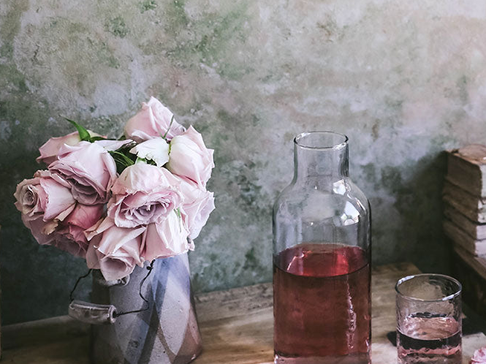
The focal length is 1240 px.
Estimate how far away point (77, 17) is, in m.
1.502
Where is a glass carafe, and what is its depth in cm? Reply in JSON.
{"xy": [321, 267], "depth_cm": 140.2}
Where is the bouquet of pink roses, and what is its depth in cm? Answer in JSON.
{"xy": [120, 193], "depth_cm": 131.8}
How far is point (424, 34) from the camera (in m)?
1.644
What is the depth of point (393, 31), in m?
1.629
